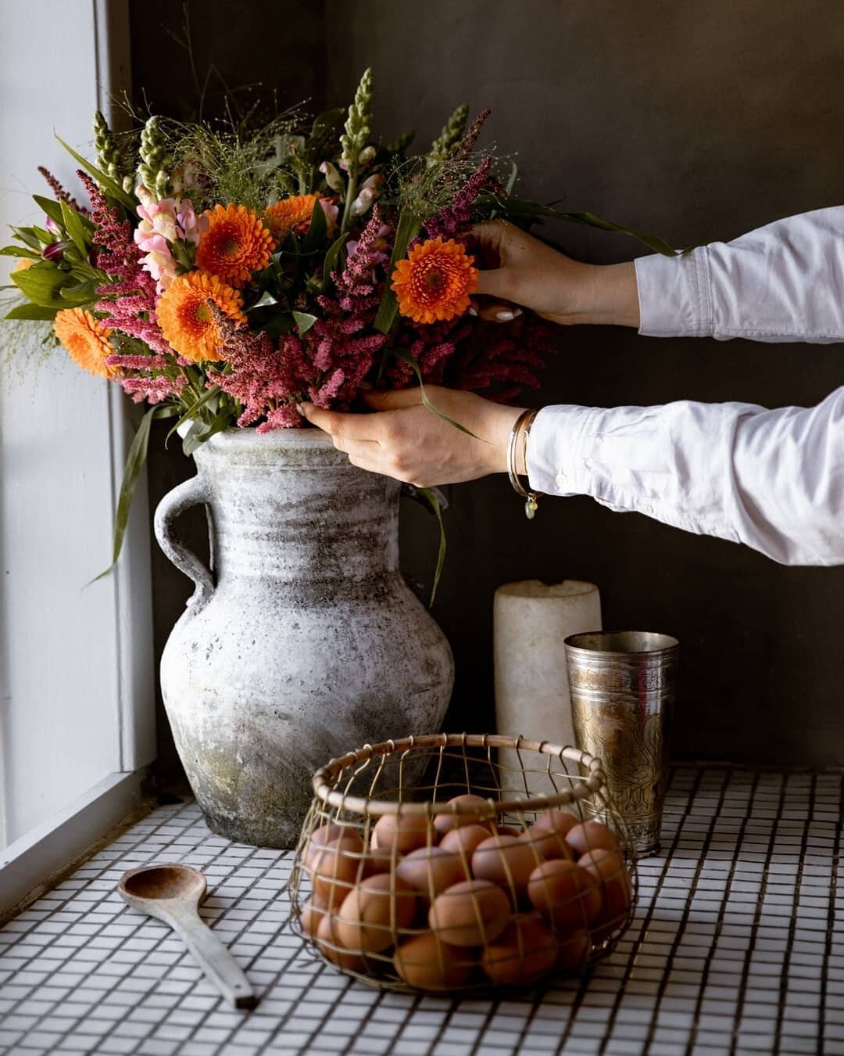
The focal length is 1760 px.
1. Please estimate how far the weathered white vase at (291, 628) lies from the wire egg basket at (461, 863).
0.30 m
2. Find the distance between the gold bangle bracelet at (512, 450) and the camera.
1.35 m
3. Which is farther from the spot the photo was taken from, the spot at pixel (778, 889) or the wire egg basket?
the spot at pixel (778, 889)
4. What distance separates the weathered white vase from the camera?
1.39 m
5. Is the engraved silver cup less than 1 m out from the lens? Write 1 for yes and 0 for no.
0
